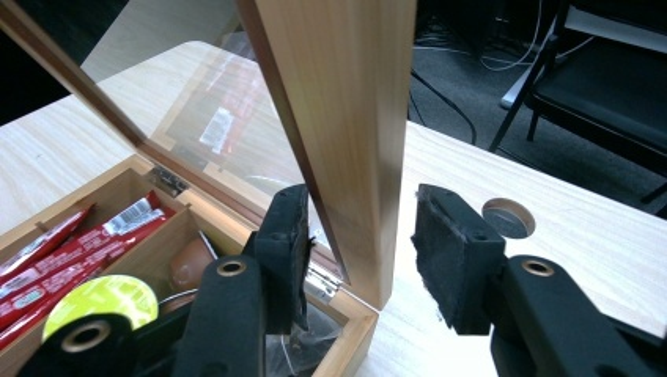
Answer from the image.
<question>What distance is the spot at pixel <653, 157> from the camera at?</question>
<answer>That's 75.4 cm.</answer>
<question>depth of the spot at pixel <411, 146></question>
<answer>I'd estimate 40.0 cm.</answer>
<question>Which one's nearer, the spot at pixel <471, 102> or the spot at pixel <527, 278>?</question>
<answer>The spot at pixel <527, 278>.</answer>
